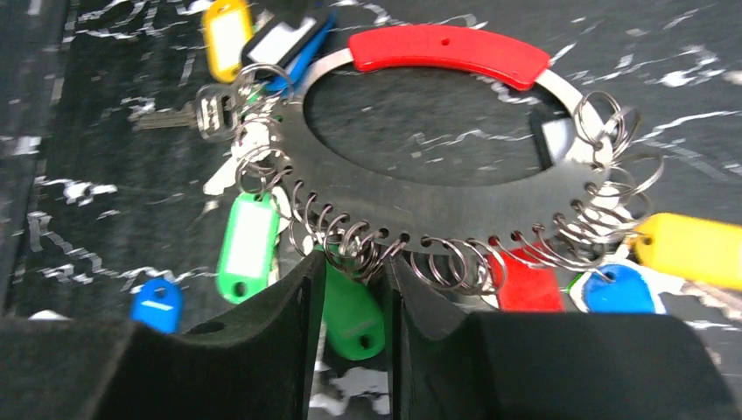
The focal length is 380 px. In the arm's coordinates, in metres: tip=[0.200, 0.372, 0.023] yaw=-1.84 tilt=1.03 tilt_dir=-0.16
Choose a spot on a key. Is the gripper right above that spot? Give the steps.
Key: at (168, 118)
Spot straight below the gripper: (351, 258)
Error right in the picture: about -0.091 m
Error up in the picture: about 0.067 m
Picture right, in the arm's axes = (cos(yaw), sin(yaw)) = (cos(-1.84), sin(-1.84)) = (-0.266, -0.964)
Picture up, in the arm's axes = (-sin(yaw), cos(yaw)) = (0.964, -0.266)
Move = error right * picture right + error up * picture up = -0.091 * (-0.266, -0.964) + 0.067 * (0.964, -0.266) = (0.089, 0.070) m
New position = tip + move = (0.200, 0.372) + (0.089, 0.070) = (0.289, 0.442) m
Length of the move = sqrt(0.089^2 + 0.070^2) = 0.113 m
Lined up (within 0.02 m)? 0.113 >= 0.02, so no
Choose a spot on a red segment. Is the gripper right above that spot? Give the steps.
Red segment: at (426, 45)
Spot straight below the gripper: (351, 258)
Error right in the picture: about 0.031 m
Error up in the picture: about 0.085 m
Picture right, in the arm's axes = (cos(yaw), sin(yaw)) = (cos(-1.84), sin(-1.84)) = (-0.266, -0.964)
Picture up, in the arm's axes = (-sin(yaw), cos(yaw)) = (0.964, -0.266)
Move = error right * picture right + error up * picture up = 0.031 * (-0.266, -0.964) + 0.085 * (0.964, -0.266) = (0.074, -0.052) m
New position = tip + move = (0.200, 0.372) + (0.074, -0.052) = (0.274, 0.320) m
Length of the move = sqrt(0.074^2 + (-0.052)^2) = 0.090 m
Lined up (within 0.02 m)? 0.090 >= 0.02, so no
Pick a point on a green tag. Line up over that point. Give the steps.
Green tag: at (248, 247)
Spot straight below the gripper: (351, 258)
Error right in the picture: about -0.044 m
Error up in the picture: about 0.005 m
Picture right, in the arm's axes = (cos(yaw), sin(yaw)) = (cos(-1.84), sin(-1.84)) = (-0.266, -0.964)
Picture up, in the arm's axes = (-sin(yaw), cos(yaw)) = (0.964, -0.266)
Move = error right * picture right + error up * picture up = -0.044 * (-0.266, -0.964) + 0.005 * (0.964, -0.266) = (0.017, 0.041) m
New position = tip + move = (0.200, 0.372) + (0.017, 0.041) = (0.217, 0.413) m
Length of the move = sqrt(0.017^2 + 0.041^2) = 0.044 m
Lined up to begin with (within 0.02 m)? 0.044 >= 0.02, so no
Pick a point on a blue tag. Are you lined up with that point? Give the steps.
Blue tag: at (158, 299)
Spot straight below the gripper: (351, 258)
Error right in the picture: about -0.090 m
Error up in the picture: about -0.017 m
Picture right, in the arm's axes = (cos(yaw), sin(yaw)) = (cos(-1.84), sin(-1.84)) = (-0.266, -0.964)
Picture up, in the arm's axes = (-sin(yaw), cos(yaw)) = (0.964, -0.266)
Move = error right * picture right + error up * picture up = -0.090 * (-0.266, -0.964) + (-0.017) * (0.964, -0.266) = (0.008, 0.091) m
New position = tip + move = (0.200, 0.372) + (0.008, 0.091) = (0.208, 0.463) m
Length of the move = sqrt(0.008^2 + 0.091^2) = 0.091 m
Lined up (within 0.02 m)? 0.091 >= 0.02, so no
